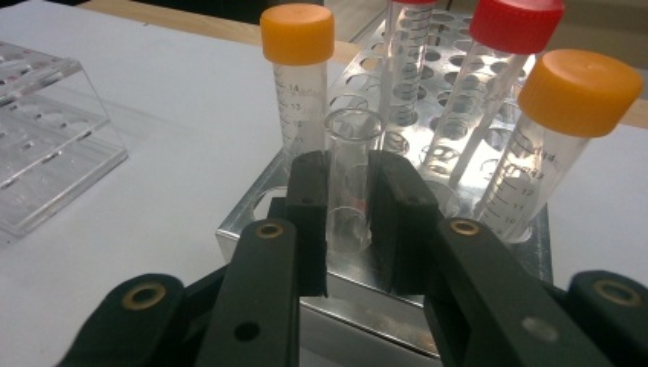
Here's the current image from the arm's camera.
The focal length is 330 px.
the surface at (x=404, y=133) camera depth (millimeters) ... 142
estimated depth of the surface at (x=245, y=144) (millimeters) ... 253
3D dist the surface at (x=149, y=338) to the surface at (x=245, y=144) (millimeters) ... 214
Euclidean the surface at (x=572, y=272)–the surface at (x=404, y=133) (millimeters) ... 131
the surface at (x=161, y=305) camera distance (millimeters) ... 54
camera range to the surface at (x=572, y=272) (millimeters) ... 182
